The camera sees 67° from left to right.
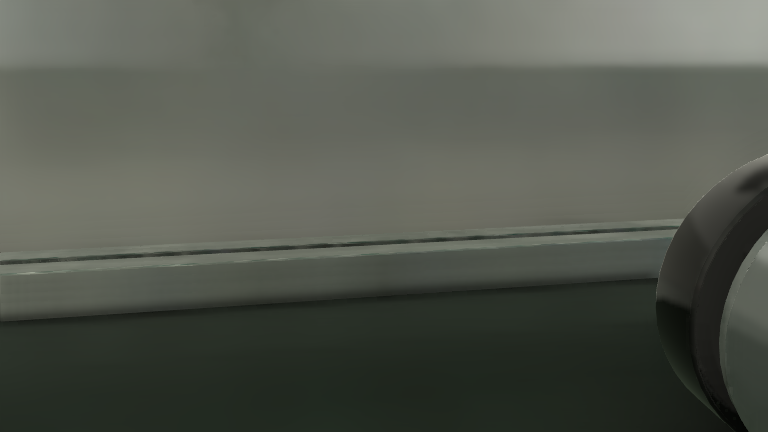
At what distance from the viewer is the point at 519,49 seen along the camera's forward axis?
1.434ft

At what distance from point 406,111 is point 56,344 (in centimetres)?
28.0

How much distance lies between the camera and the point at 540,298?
0.277 m

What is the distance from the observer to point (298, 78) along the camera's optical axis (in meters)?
0.415

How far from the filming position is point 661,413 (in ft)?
0.577

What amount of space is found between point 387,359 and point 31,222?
0.314 m

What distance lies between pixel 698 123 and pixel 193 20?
396mm

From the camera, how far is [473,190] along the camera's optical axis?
453 millimetres

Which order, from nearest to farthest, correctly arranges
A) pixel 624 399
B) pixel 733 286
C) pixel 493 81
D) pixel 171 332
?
pixel 733 286
pixel 624 399
pixel 171 332
pixel 493 81

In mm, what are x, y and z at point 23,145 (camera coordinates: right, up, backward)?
(-243, 48, -394)

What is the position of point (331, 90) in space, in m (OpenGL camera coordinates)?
(-0.038, 0.090, -0.421)

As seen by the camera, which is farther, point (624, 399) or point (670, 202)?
point (670, 202)

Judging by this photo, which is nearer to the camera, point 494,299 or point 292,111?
point 494,299

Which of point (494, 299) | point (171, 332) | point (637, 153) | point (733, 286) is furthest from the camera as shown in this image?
point (637, 153)

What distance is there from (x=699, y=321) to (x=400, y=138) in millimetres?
312

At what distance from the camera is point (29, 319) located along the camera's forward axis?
0.260 m

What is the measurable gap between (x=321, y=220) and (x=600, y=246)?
0.690 feet

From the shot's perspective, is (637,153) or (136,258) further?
(637,153)

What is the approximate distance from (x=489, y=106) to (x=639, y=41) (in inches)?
5.07

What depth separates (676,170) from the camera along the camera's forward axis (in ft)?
1.568

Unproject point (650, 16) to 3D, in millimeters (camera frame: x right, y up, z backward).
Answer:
(205, 153, -449)

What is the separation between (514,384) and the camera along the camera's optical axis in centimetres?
19.5

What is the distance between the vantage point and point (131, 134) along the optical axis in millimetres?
404
